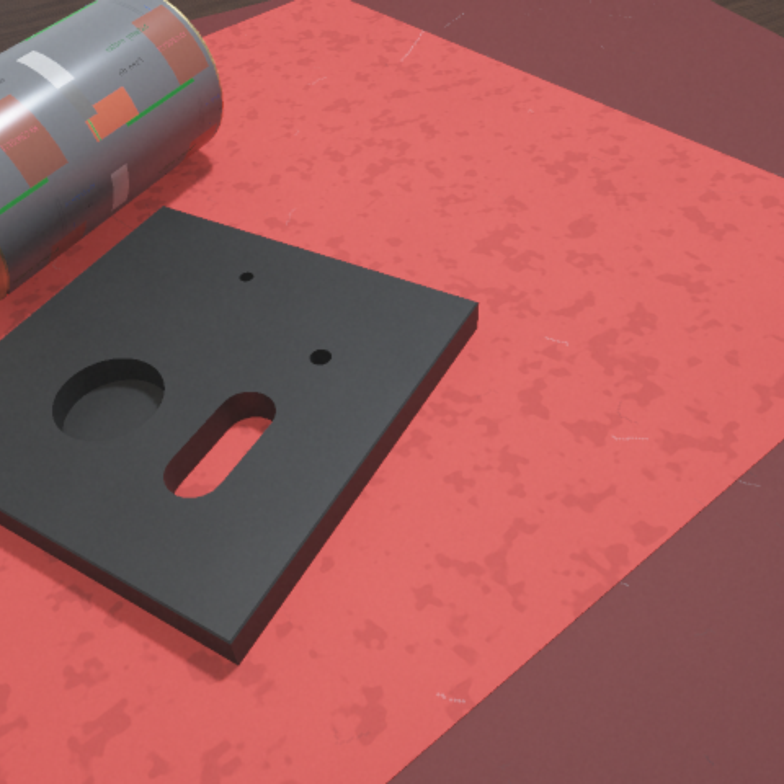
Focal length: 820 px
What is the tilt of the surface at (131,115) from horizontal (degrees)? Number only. 71
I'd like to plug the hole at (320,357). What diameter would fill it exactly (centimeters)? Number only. 0.7
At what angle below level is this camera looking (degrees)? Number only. 47
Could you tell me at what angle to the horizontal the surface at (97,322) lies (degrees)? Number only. 0
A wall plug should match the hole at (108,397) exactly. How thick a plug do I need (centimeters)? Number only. 3.3
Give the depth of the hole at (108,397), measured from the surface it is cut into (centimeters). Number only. 0.9
